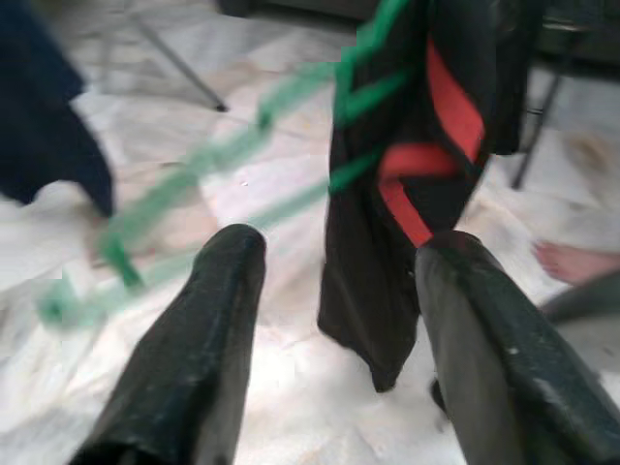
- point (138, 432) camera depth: 2.8 inches.
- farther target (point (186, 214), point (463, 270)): Point (186, 214).
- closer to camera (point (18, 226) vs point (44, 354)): Point (44, 354).
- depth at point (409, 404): 28.1 inches.
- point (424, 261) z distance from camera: 3.7 inches.
